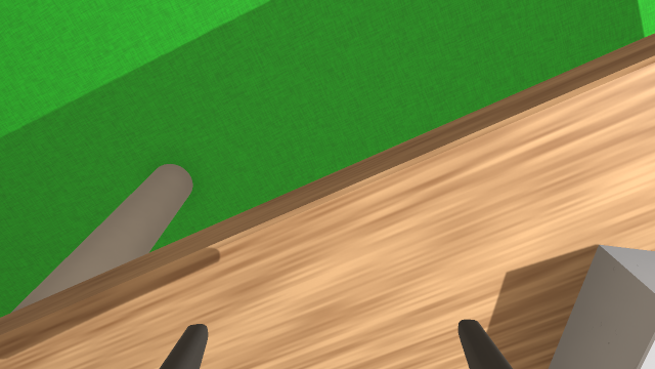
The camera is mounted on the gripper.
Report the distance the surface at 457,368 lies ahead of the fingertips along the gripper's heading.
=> About 9 centimetres.
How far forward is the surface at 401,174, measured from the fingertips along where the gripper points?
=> About 9 centimetres.
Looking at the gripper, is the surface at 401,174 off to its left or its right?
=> Right.
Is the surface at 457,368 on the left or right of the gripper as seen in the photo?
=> Right.
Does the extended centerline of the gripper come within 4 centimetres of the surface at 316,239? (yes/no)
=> Yes.
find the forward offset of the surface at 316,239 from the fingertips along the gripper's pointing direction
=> About 9 centimetres.
